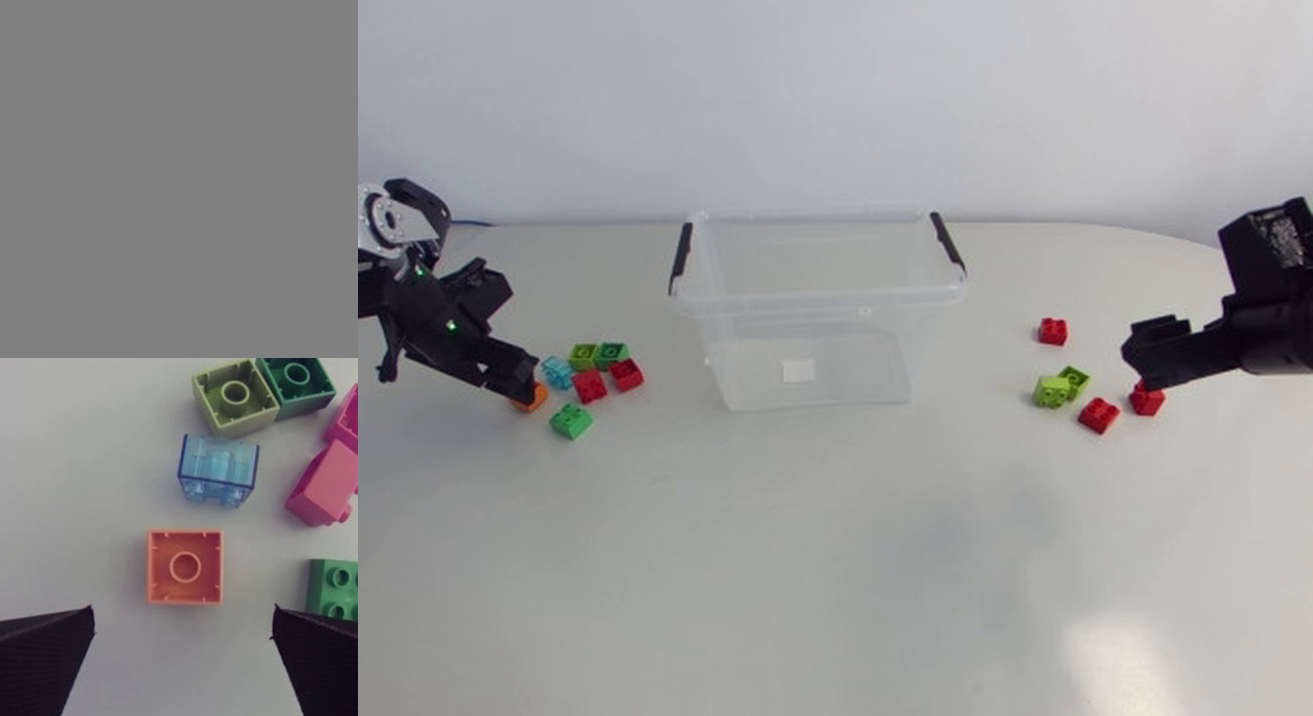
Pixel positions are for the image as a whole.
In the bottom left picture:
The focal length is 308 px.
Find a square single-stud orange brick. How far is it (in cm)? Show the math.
Location: (185, 568)
Endpoints: (147, 567), (221, 567)
Size in the image = 221 - 147 = 74 px
Actual size ≈ 3.1 cm
Depth = focal length * actual size / size in the image = 308 * 3.1 / 74 = 12.9 cm
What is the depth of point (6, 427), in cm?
16.3
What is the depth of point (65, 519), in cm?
15.6
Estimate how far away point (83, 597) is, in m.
0.15
